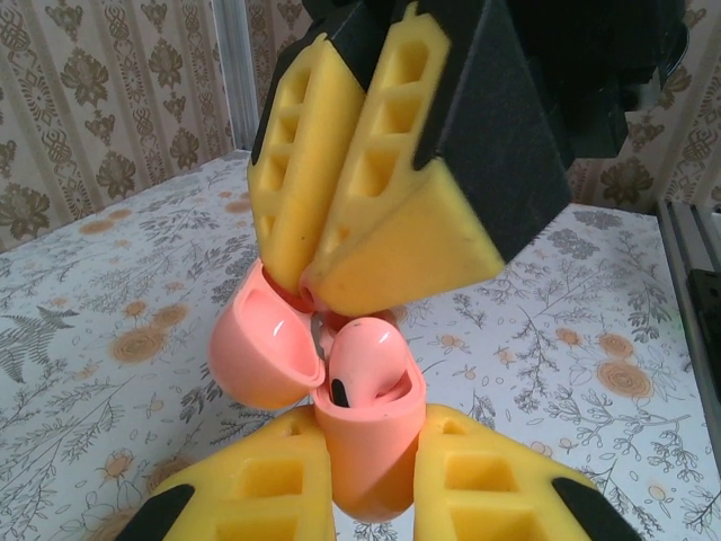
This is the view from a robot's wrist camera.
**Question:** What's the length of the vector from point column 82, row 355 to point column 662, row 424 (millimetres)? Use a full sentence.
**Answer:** The vector from point column 82, row 355 to point column 662, row 424 has a length of 453 millimetres.

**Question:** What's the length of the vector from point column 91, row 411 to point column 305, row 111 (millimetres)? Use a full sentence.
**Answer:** The vector from point column 91, row 411 to point column 305, row 111 has a length of 310 millimetres.

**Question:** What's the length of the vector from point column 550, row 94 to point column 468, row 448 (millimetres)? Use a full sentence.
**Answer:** The vector from point column 550, row 94 to point column 468, row 448 has a length of 86 millimetres.

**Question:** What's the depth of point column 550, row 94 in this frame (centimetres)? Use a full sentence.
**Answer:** Along the camera's viewing axis, point column 550, row 94 is 11 centimetres out.

